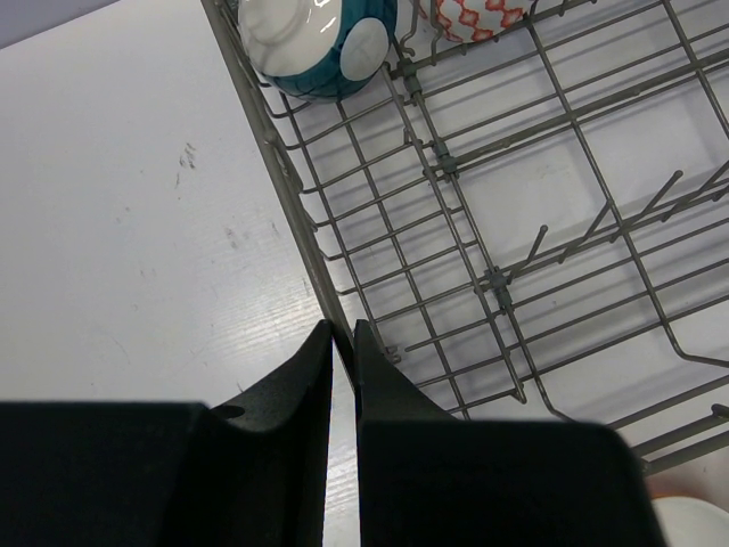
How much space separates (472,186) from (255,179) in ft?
0.633

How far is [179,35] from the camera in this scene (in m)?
0.418

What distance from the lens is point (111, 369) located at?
1.290 ft

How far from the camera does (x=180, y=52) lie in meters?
0.416

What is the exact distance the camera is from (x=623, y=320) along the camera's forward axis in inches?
14.70

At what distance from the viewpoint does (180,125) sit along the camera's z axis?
0.410m

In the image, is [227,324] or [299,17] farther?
[227,324]

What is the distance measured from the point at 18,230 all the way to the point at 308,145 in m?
0.281

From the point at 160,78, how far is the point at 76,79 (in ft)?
0.268

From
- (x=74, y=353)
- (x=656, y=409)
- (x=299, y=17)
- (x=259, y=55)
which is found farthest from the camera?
(x=74, y=353)

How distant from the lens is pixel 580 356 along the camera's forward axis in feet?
1.220

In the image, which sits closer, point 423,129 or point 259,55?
point 259,55

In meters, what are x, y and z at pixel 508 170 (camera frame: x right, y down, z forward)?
(0.128, -0.093, 0.390)

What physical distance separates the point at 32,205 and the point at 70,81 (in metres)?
0.124

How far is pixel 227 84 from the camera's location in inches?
16.16

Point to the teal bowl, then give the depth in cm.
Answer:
[313,46], 28.5 cm

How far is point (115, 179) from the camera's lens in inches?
16.09

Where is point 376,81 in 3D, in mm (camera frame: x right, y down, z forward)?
(12, -171, 390)
